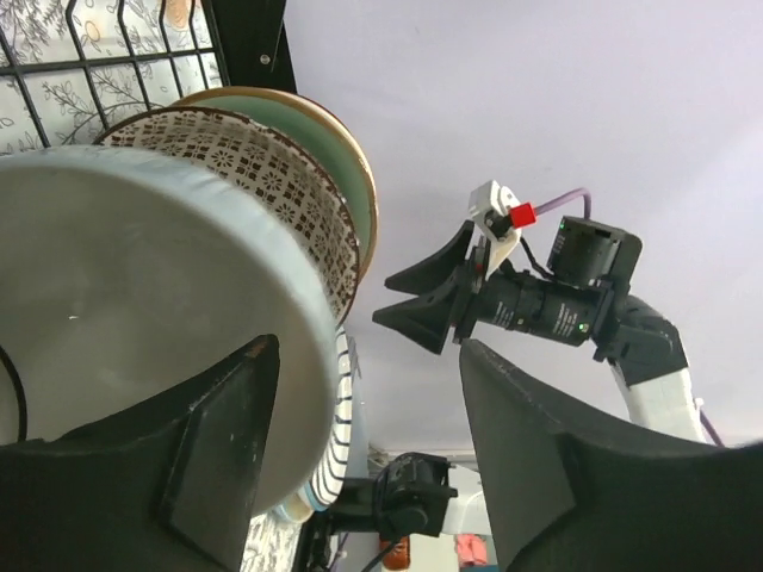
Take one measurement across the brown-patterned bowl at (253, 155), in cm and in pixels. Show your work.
Real size ≈ 9.4 cm
Edge pixels: (152, 110), (359, 265)
Size in pixels = √((359 - 152)² + (265 - 110)²) = 259 px
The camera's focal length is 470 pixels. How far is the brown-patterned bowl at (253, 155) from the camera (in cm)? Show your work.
Distance = focal length × real size / size in pixels = 470 × 9.4 / 259 = 17.1 cm
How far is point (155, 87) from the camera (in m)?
0.272
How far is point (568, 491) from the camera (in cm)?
6.9
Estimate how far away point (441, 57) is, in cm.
55.7
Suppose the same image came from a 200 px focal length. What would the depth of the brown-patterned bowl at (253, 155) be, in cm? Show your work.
Distance = focal length × real size / size in pixels = 200 × 9.4 / 259 = 7.3 cm
